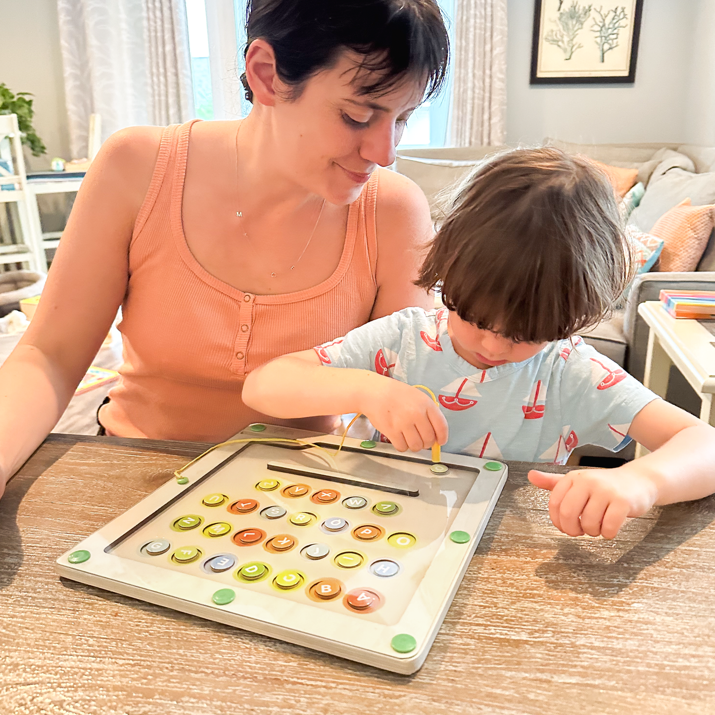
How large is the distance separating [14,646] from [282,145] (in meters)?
0.71

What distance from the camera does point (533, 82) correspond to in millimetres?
4148

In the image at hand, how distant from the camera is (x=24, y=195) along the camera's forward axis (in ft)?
12.6

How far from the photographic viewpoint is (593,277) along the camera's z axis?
0.74m

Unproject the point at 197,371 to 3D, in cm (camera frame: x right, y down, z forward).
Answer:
(-25, 2, 105)

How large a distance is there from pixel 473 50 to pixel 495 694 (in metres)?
4.20

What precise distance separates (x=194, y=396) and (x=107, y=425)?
187mm

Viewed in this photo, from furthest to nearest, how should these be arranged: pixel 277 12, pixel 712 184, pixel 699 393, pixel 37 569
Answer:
pixel 712 184 > pixel 699 393 > pixel 277 12 > pixel 37 569

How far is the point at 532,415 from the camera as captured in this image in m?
0.92

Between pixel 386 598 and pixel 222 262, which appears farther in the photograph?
pixel 222 262

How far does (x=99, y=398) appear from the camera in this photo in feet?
6.35

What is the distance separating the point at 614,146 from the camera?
3.76 metres

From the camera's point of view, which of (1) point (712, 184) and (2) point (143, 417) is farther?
(1) point (712, 184)

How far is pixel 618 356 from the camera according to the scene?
232cm

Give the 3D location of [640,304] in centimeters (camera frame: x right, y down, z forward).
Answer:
(87, -16, 205)

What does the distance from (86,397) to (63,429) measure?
0.24 m

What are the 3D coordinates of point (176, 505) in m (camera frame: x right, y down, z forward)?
(-0.17, 0.14, 0.65)

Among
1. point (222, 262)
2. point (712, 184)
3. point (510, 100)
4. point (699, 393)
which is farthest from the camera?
point (510, 100)

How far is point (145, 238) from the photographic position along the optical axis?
3.29ft

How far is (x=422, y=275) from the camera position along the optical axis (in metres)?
0.85

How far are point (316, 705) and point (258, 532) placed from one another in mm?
194

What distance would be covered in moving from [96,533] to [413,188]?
0.77m

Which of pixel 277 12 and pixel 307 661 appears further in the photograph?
pixel 277 12
